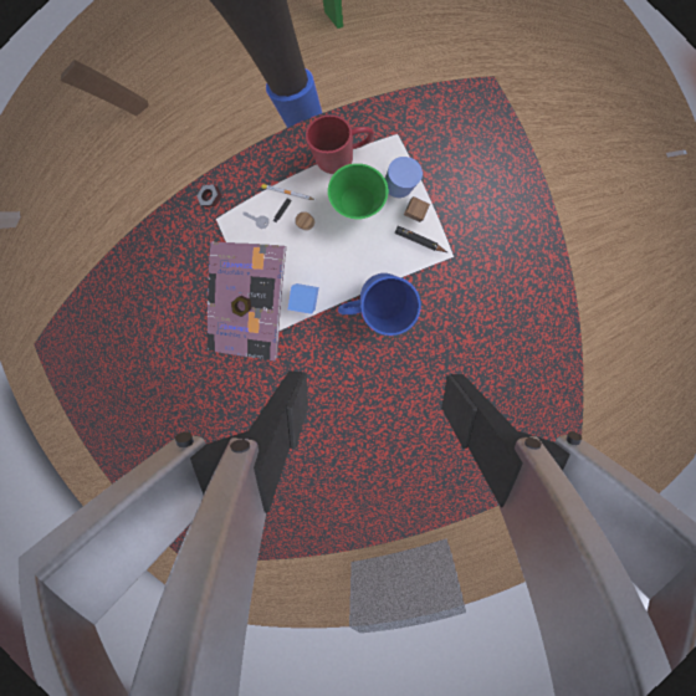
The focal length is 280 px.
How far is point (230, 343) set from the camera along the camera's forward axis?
50.8 centimetres

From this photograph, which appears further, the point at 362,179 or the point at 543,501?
the point at 362,179

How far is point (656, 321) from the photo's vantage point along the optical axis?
4.338 ft

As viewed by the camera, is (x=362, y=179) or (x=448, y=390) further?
(x=362, y=179)

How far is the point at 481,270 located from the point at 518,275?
0.083 m

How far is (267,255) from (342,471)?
48.4 cm

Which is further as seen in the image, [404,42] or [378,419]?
[404,42]

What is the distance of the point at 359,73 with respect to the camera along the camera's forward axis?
39.82 inches

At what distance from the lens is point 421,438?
1.893 feet

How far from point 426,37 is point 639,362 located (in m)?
2.746

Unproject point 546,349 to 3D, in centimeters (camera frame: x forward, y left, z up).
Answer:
(50.8, -42.4, -0.4)

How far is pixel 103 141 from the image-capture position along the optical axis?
1.072m

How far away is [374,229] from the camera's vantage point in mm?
455

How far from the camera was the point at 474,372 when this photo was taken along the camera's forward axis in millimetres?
528

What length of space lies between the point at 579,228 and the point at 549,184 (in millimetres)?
325

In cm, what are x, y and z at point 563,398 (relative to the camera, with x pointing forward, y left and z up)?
(54.2, -51.9, -12.1)

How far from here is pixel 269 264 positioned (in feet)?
1.517

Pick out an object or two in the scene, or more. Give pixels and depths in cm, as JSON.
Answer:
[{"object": "cup", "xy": [357, 190], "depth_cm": 43.2}, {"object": "cube", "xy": [303, 298], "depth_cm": 45.5}, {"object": "marker", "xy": [419, 239], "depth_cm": 44.3}, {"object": "cylinder", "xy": [305, 220], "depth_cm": 42.4}, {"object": "mug", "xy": [387, 305], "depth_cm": 49.0}]
